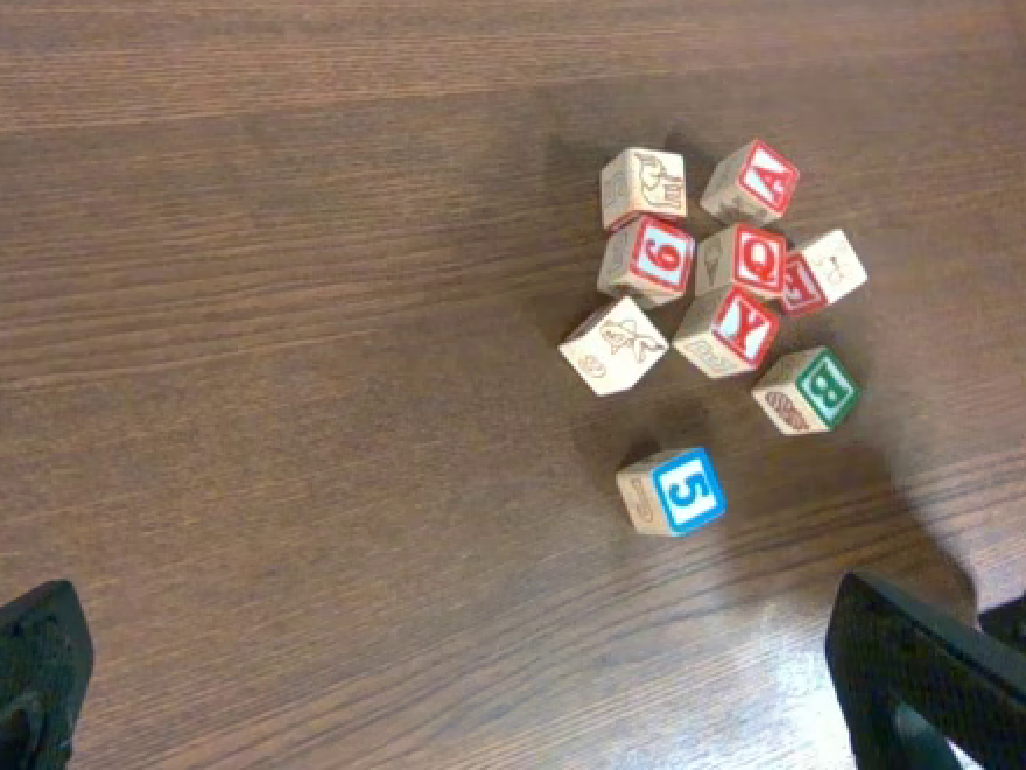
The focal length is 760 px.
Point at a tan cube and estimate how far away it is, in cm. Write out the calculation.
Location: (644, 173)
Edges: (602, 190), (684, 185)
Span in the image = √((684 − 602)² + (190 − 185)²) = 82 px
True span ≈ 3.8 cm
Distance from the camera = focal length × true span ÷ span in the image = 760 × 3.8 ÷ 82 = 35.2 cm
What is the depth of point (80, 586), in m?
0.28
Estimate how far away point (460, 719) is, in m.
0.31
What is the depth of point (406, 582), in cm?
31.4
